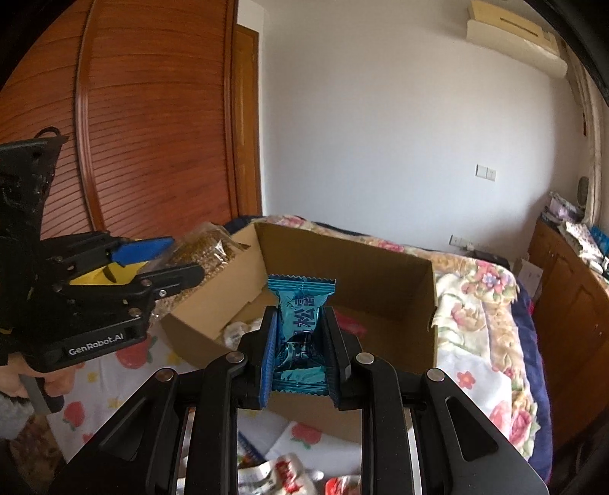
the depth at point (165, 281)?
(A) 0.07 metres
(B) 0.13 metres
B

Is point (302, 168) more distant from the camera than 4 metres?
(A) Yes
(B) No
B

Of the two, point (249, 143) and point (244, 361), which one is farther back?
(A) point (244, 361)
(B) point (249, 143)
B

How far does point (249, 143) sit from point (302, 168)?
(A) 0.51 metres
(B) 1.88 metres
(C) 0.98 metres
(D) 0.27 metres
A

